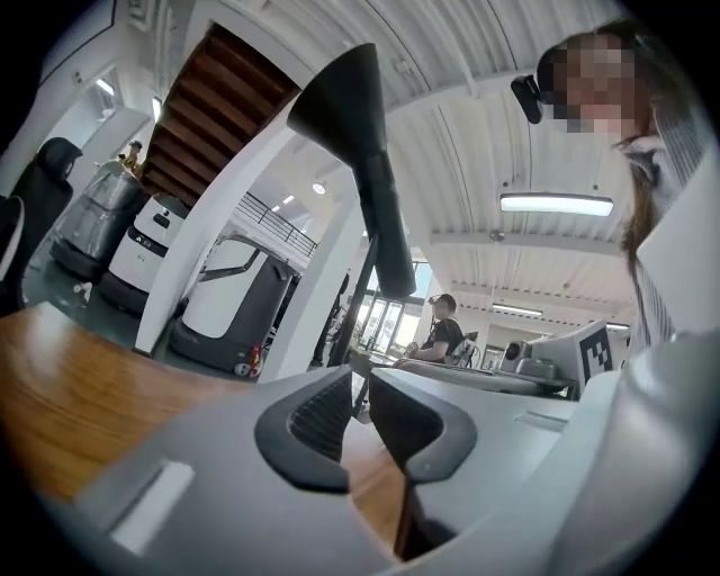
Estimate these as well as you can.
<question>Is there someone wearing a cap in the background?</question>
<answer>Yes, there is.</answer>
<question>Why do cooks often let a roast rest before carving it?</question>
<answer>Resting lets the juices settle back through the meat, so less of them run out when it is cut.</answer>
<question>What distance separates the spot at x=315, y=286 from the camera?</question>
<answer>1.08 metres</answer>
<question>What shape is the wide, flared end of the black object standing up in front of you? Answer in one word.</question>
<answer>Cone</answer>
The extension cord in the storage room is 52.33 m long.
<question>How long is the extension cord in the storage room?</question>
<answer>The extension cord in the storage room is 52.33 m long.</answer>
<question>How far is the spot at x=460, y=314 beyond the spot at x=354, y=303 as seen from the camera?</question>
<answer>5.15 metres</answer>
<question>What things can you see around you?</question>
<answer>I can see a black funnel-like object, a wooden surface, a brown staircase, several large white and dark machines, ceiling lights, a black-and-white patterned marker and two people.</answer>
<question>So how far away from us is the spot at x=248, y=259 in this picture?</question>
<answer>1.15 metres</answer>
